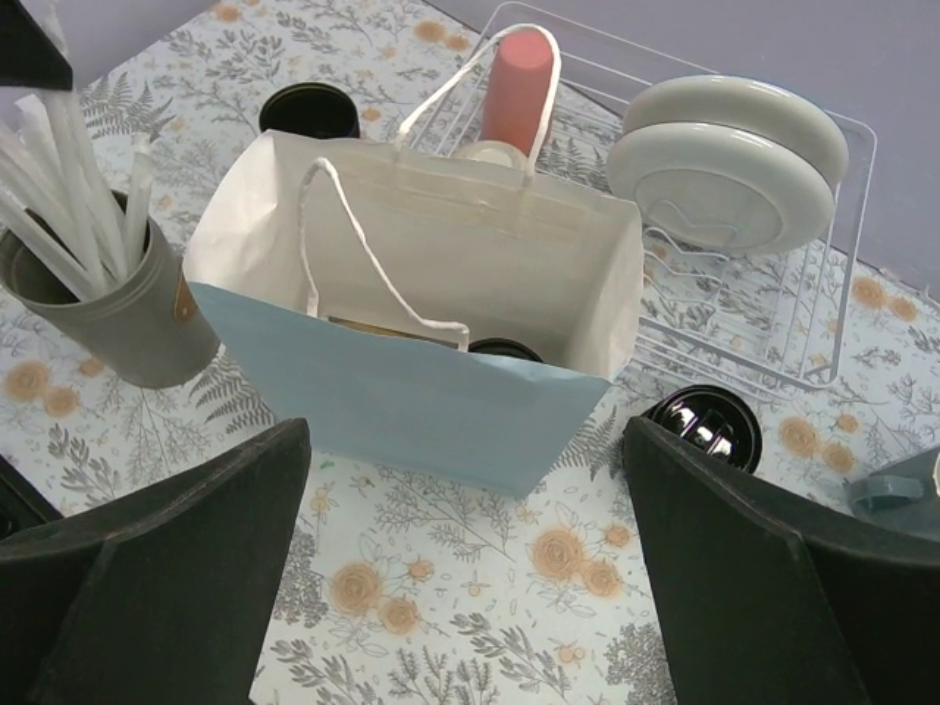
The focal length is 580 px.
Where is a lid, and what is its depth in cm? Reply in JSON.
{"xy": [710, 417], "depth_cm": 47.4}
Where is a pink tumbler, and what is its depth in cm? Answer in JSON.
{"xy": [520, 74], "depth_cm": 54.7}
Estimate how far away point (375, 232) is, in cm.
37.9
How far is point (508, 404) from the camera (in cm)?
31.2
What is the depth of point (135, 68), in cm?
68.4
